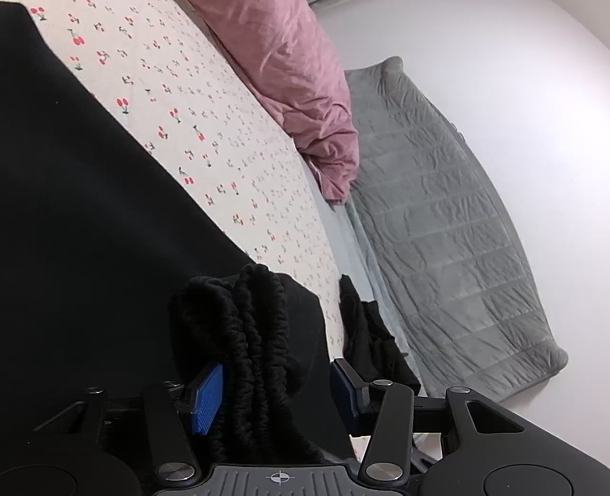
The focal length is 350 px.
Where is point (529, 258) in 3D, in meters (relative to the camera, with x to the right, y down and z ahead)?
(0.895, 0.023, 1.208)

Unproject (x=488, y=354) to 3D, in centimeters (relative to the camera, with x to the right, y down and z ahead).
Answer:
(64.3, 35.5, 106.9)

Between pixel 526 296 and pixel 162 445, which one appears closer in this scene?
pixel 162 445

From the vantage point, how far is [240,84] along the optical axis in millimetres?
616

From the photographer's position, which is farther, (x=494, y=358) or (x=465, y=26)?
(x=465, y=26)

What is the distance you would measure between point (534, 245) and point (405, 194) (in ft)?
1.92

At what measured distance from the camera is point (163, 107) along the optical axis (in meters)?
0.26

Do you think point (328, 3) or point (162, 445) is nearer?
point (162, 445)

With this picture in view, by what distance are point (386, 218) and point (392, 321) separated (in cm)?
39.0

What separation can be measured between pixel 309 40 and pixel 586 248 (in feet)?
4.39

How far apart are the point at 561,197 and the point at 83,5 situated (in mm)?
1670

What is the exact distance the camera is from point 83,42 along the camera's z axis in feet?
0.58

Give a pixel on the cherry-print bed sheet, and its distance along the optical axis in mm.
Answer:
(186,96), 317 mm

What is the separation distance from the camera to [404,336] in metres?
1.13

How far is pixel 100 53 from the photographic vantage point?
7.60 inches

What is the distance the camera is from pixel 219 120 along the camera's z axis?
384 mm

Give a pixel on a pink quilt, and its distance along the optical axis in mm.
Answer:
(281, 63), 658 mm

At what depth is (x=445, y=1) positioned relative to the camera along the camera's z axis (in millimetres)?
1780

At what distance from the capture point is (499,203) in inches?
49.96

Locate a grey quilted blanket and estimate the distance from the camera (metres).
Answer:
(447, 229), 1.246 metres

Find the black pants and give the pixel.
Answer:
(20, 201)

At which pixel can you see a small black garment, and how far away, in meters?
[367,334], 0.533 meters
